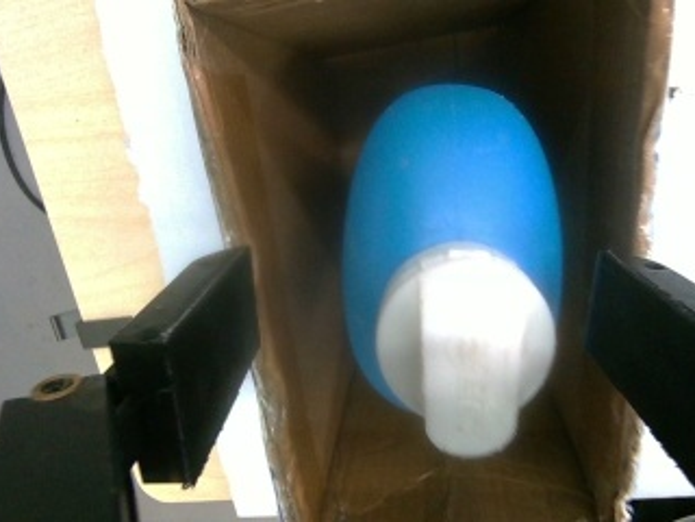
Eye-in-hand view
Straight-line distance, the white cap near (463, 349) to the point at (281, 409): 71 mm.
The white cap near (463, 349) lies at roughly 74 mm from the camera.
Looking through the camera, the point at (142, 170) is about 302 mm away.
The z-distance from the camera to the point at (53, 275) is 1129 mm.
